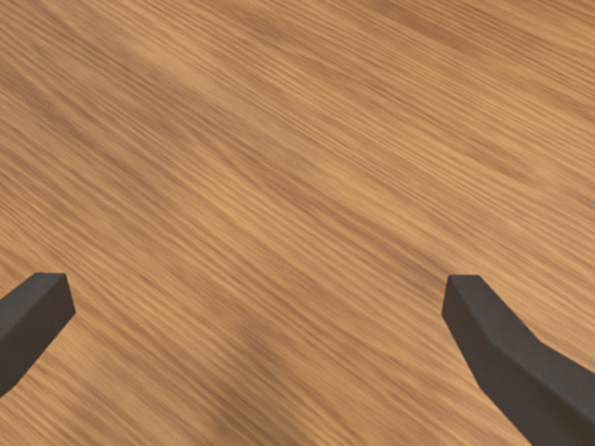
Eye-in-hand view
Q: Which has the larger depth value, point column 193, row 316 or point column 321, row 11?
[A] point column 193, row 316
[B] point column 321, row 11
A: B
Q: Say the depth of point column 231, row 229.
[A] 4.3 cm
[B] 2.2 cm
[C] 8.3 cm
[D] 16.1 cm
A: D
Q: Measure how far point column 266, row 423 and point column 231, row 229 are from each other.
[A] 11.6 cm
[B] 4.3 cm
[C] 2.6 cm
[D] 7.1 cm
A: D
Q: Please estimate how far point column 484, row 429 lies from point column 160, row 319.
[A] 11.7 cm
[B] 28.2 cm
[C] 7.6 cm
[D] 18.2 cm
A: A
